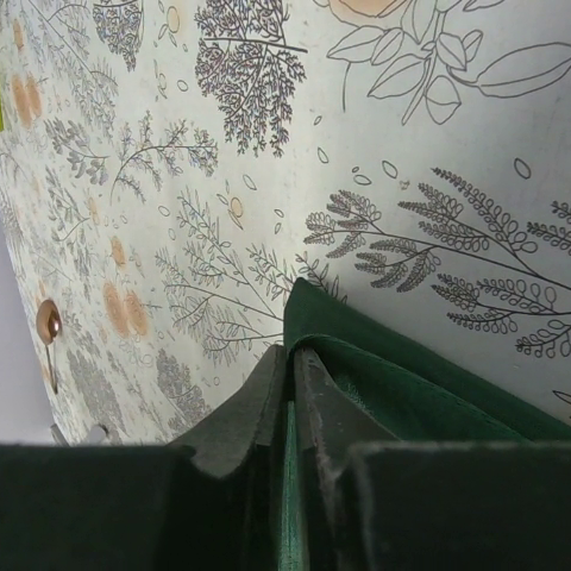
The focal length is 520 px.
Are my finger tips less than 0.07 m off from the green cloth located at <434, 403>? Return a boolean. True
